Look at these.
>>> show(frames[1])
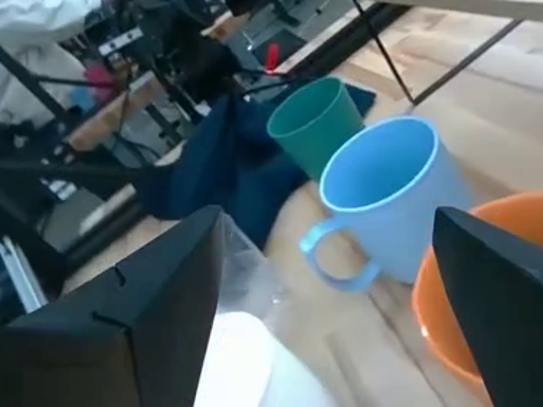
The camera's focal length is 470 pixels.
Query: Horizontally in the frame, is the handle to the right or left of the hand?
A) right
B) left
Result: A
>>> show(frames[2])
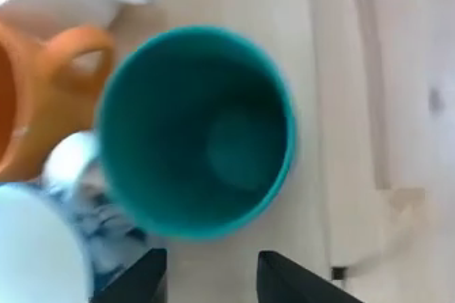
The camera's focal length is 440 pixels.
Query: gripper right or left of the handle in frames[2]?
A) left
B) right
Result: B
